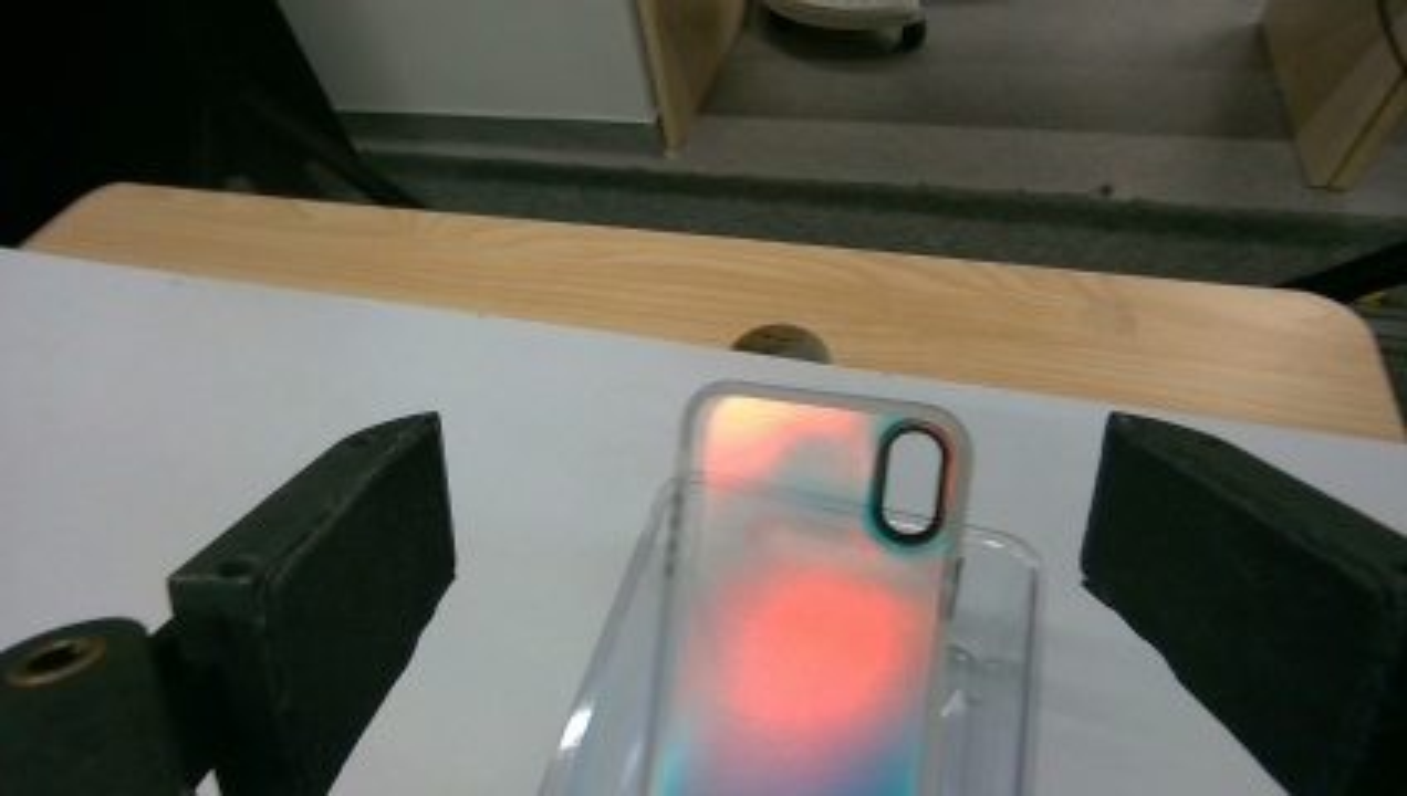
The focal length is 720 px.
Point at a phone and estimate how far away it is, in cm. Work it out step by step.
Pixel: (817, 512)
Opposite edges: (664, 585), (947, 616)
Span in pixels = √((947 - 664)² + (616 - 585)²) = 285 px
True span ≈ 7.2 cm
Depth = focal length · true span / span in pixels = 720 · 7.2 / 285 = 18.2 cm
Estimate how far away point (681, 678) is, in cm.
18.9
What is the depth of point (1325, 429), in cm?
28.3
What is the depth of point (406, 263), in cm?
43.0
